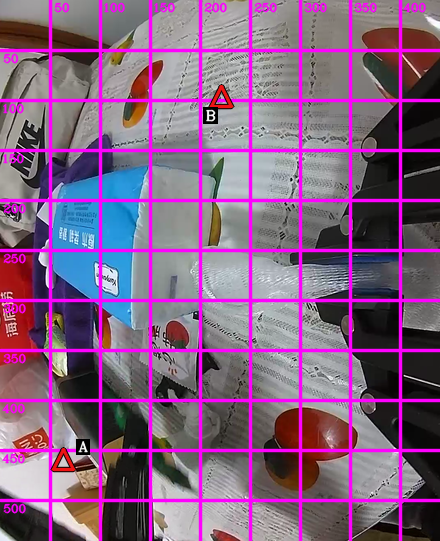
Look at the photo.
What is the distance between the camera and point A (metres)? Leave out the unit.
0.567
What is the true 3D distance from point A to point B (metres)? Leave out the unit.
1.049
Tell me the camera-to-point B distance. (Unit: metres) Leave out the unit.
0.147
